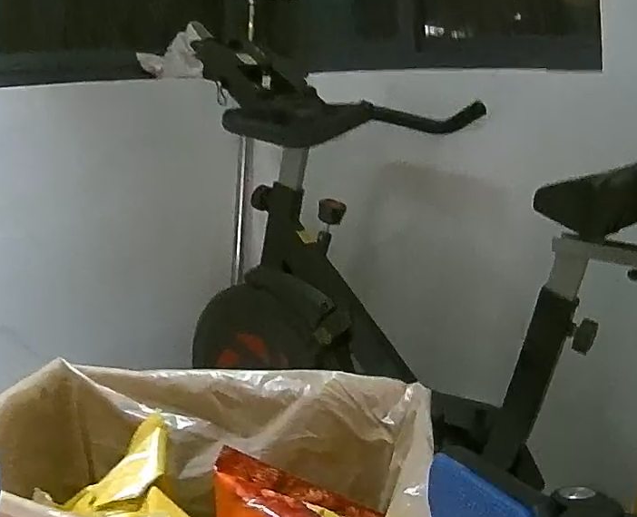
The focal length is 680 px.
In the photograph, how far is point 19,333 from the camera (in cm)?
130.7

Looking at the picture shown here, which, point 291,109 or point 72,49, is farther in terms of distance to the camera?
point 72,49

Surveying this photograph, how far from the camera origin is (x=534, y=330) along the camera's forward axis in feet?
3.390

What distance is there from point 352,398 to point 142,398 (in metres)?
0.164

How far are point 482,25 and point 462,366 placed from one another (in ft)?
2.434

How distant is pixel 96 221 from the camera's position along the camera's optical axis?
1438 mm

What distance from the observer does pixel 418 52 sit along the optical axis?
60.55 inches

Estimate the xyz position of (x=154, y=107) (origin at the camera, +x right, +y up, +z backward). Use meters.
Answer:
(-0.379, 0.359, -1.536)

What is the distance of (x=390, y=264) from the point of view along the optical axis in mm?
1549

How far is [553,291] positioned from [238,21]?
48.07 inches

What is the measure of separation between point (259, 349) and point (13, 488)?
997 millimetres

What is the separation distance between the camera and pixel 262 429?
1.583 ft

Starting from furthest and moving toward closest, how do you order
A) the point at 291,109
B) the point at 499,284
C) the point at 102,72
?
1. the point at 102,72
2. the point at 499,284
3. the point at 291,109

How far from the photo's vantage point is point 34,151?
130.4cm

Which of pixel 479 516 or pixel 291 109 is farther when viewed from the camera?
pixel 291 109

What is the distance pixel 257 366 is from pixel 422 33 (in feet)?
2.811

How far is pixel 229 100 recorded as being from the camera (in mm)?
1708

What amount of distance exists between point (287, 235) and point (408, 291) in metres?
0.342

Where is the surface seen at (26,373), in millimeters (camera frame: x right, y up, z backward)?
(-615, -243, -1328)

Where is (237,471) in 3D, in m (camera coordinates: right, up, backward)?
(-0.048, -0.131, -0.402)

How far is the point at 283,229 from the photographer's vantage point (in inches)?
53.37

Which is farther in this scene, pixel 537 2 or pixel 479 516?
pixel 537 2

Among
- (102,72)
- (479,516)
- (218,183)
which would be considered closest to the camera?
(479,516)
